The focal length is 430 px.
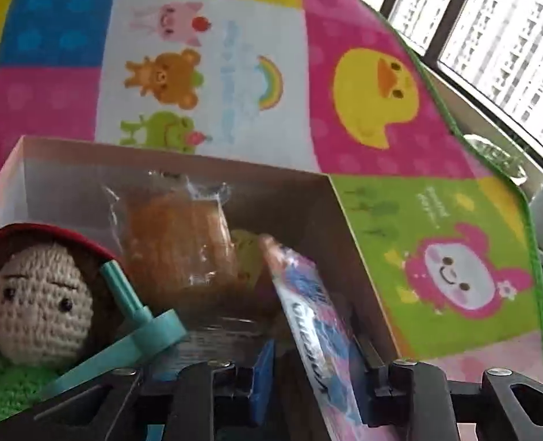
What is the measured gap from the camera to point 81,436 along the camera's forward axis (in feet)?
0.212

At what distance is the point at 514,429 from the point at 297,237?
0.702 ft

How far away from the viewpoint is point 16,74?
0.993 ft

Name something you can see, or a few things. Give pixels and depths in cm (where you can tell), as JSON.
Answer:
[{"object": "wrapped orange bun", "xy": [183, 246], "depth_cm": 20.9}, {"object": "open pink box", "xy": [336, 244], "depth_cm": 23.6}, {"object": "crochet doll", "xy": [33, 303], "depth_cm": 15.1}, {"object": "pink-and-blue packet", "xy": [315, 344]}]

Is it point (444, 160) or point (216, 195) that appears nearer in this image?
point (216, 195)

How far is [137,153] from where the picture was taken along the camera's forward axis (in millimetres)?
240

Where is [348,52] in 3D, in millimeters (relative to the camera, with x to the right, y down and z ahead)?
(80, -183, 437)

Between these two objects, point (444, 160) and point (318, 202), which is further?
point (444, 160)

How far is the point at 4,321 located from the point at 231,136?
267 mm

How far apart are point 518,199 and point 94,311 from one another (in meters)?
0.458

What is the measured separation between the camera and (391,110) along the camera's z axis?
0.454 metres

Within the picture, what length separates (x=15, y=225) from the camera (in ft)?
0.538

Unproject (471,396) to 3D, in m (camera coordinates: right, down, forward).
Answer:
(0.045, 0.040, 0.084)

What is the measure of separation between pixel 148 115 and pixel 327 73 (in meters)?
0.188

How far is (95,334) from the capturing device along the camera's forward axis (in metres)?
0.166

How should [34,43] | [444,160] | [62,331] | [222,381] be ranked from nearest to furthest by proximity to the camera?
[222,381]
[62,331]
[34,43]
[444,160]

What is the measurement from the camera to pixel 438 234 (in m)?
0.371

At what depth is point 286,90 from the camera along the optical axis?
0.403 m
